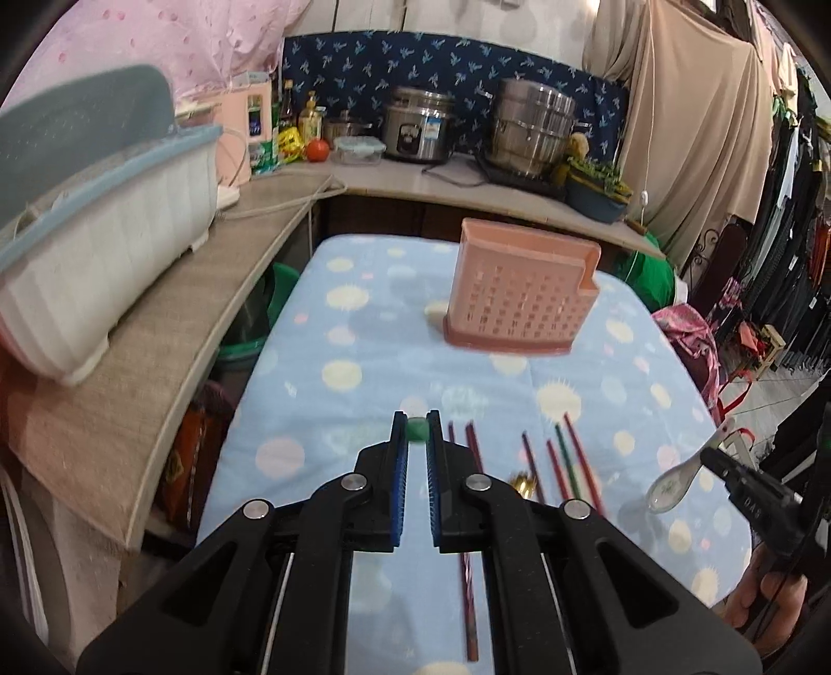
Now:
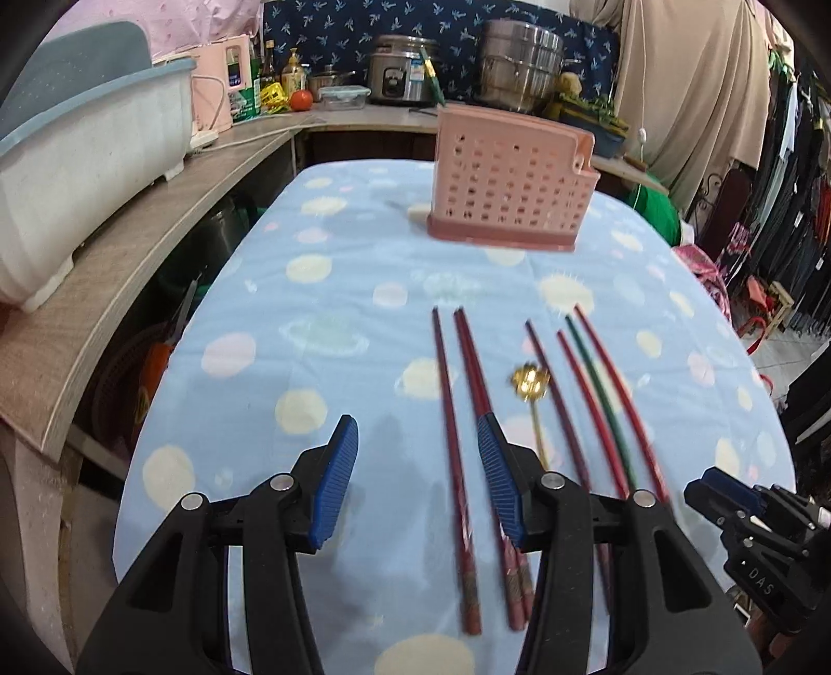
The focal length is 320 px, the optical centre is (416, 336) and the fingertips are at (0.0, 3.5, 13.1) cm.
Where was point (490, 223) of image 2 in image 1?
[499, 335]
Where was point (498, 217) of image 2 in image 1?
[508, 331]
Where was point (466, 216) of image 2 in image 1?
[480, 329]
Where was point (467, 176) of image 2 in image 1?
[484, 298]
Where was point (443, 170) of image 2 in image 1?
[463, 290]
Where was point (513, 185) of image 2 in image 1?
[524, 305]
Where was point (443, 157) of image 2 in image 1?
[464, 279]
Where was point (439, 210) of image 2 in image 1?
[456, 322]
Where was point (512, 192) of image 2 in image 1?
[522, 311]
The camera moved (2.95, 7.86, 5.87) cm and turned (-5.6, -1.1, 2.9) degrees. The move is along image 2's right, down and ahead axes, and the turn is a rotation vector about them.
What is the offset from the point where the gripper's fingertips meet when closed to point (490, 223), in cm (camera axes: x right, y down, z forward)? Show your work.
Same point in image 1: (499, 335)
Lens distortion: too large to triangulate
Depth by eye ≈ 32.8 cm
Right of the camera ≈ 8.0 cm
Down from the camera ≈ -12.4 cm
Offset = (right, down, depth) − fingertips = (8.0, -12.4, 32.8) − (0.0, 3.5, 13.1) = (8.0, -15.9, 19.7) cm
If I closed now, would that point be between the fingertips? no
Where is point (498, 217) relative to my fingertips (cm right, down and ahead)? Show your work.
Same point in image 1: (508, 331)
Lens distortion: too large to triangulate
Depth by eye ≈ 32.4 cm
Right of the camera ≈ 9.0 cm
Down from the camera ≈ -13.0 cm
Offset = (right, down, depth) − fingertips = (9.0, -13.0, 32.4) − (0.0, 3.5, 13.1) = (9.0, -16.5, 19.3) cm
If I closed now, would that point be between the fingertips? no
